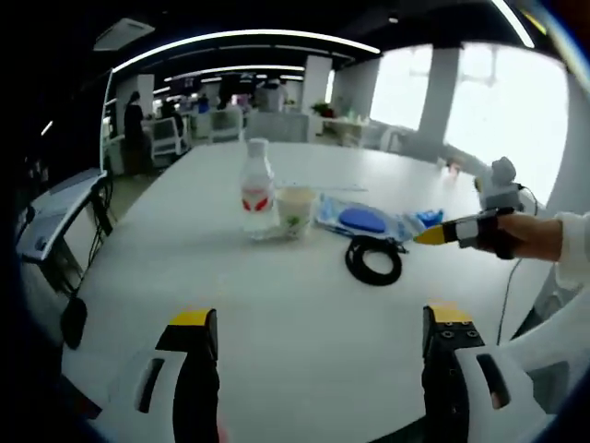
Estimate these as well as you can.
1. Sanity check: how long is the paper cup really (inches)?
3.6 in
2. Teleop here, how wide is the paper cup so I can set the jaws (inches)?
2.2 in
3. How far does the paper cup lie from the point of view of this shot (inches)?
12.4 in
